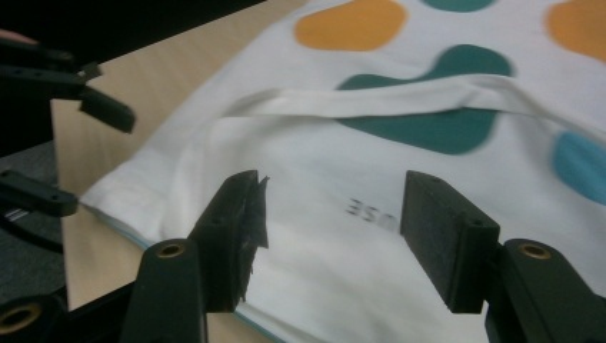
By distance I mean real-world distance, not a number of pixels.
> I'd like to know the distance between point (177, 245) and point (90, 309). Roughly is fine. Don't use digits.
Two centimetres
> Does point (177, 245) appear closer to the camera than point (159, 170) in this picture? Yes or no?
Yes
> What depth does the camera see point (90, 309) at? Roughly is fine. Don't use digits.
Six centimetres
